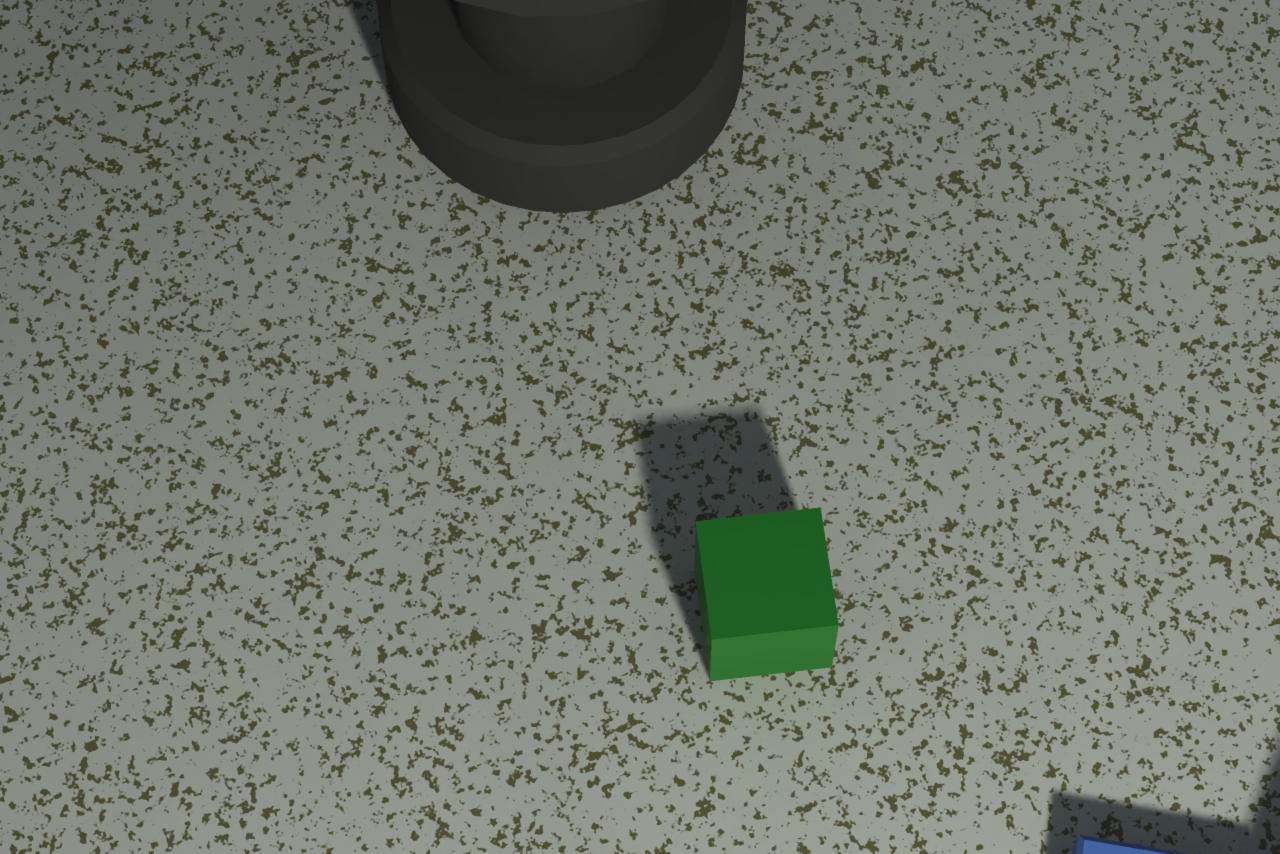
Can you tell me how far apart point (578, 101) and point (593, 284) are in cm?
5.2

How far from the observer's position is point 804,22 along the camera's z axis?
0.87m

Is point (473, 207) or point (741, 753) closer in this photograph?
point (741, 753)

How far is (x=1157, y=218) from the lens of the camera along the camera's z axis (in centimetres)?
84.6

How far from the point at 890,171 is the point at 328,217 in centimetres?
15.8

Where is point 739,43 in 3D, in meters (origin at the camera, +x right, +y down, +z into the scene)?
(0.027, -0.105, 0.833)

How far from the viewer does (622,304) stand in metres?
0.84

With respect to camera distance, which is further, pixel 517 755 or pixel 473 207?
pixel 473 207

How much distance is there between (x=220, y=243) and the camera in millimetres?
844

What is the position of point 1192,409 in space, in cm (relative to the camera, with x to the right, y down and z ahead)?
(15.0, -0.5, 82.2)

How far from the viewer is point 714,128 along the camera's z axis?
845 millimetres

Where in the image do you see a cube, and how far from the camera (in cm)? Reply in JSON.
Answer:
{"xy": [765, 594], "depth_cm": 76.7}

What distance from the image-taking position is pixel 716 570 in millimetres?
769

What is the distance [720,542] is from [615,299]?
95 mm

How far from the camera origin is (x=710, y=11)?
0.83 meters

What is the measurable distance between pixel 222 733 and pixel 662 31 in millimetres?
224

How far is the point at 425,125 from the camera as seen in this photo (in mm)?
831
